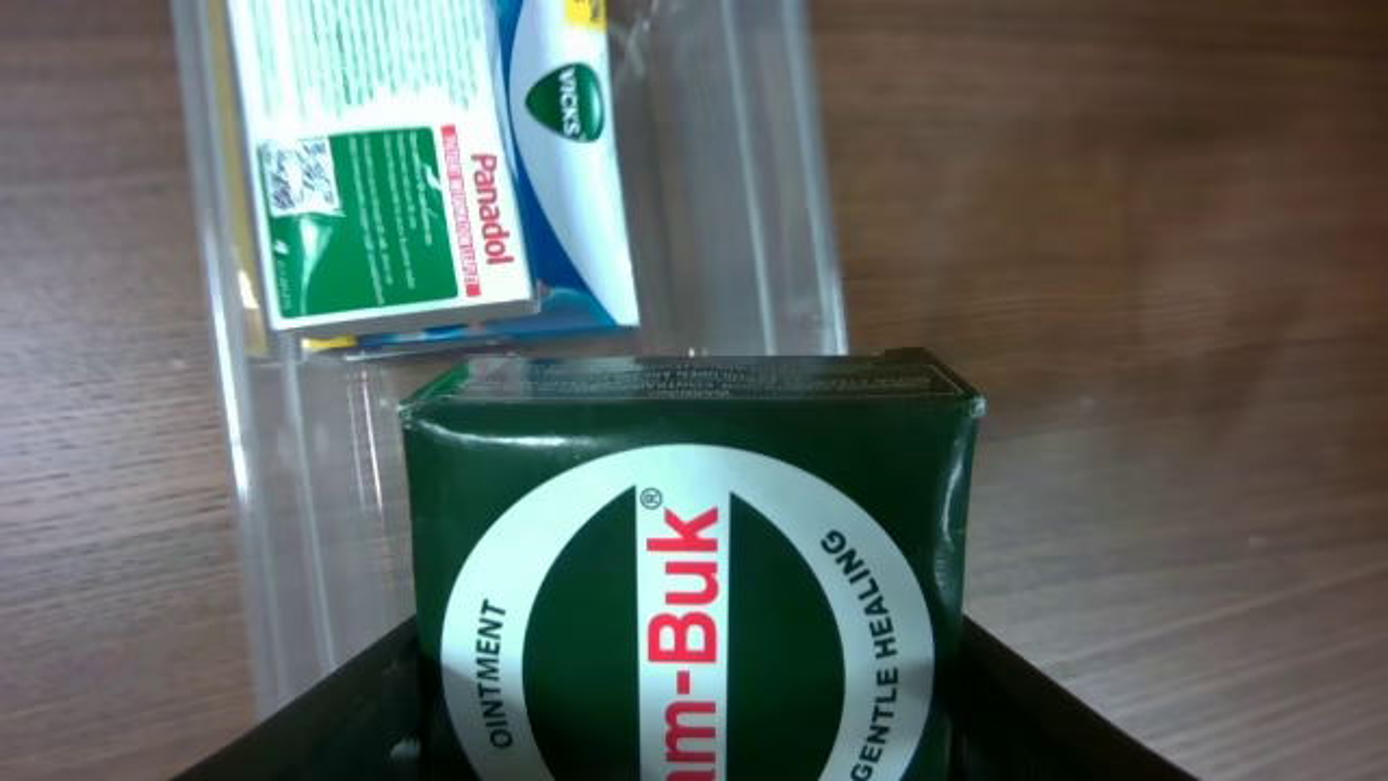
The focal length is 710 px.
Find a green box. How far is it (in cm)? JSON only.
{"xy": [690, 513], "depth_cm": 7.7}
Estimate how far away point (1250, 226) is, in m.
0.339
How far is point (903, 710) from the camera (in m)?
0.081
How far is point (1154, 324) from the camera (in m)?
0.321
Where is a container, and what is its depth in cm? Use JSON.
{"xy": [721, 148], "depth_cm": 26.9}
